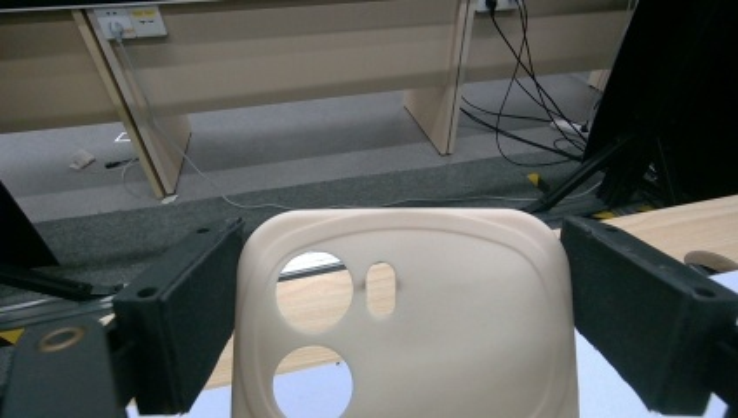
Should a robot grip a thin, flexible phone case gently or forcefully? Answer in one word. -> Gently
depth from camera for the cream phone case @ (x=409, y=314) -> 0.09 metres, roughly.
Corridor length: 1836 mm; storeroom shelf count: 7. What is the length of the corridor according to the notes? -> The corridor is 1836 mm long.
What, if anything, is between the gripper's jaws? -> A cream phone case is between the gripper's jaws.
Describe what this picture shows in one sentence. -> A cream phone case with camera cutouts is held between two dark gripper jaws, with a table below it and wooden panels, cables and a grey floor in the background.
